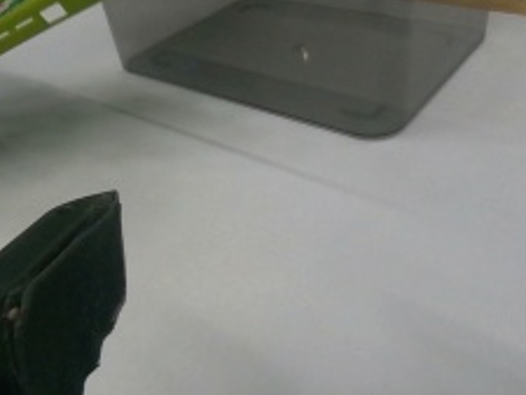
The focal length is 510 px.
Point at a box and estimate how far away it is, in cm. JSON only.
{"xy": [284, 24], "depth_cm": 26.3}
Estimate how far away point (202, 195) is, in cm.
25.3
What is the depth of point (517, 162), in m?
0.250
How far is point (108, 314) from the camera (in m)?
0.085
